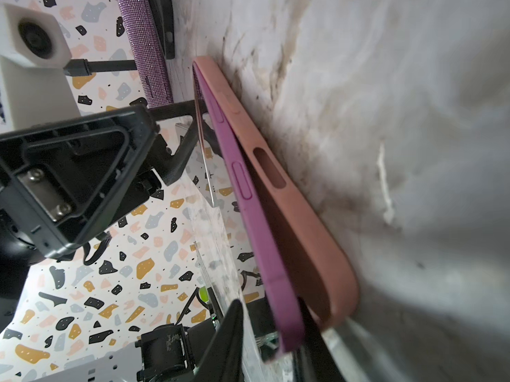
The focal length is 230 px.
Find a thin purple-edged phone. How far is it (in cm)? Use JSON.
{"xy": [285, 312], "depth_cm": 6.5}
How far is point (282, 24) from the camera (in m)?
0.074
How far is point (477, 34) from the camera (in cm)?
3.4
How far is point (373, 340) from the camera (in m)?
0.071
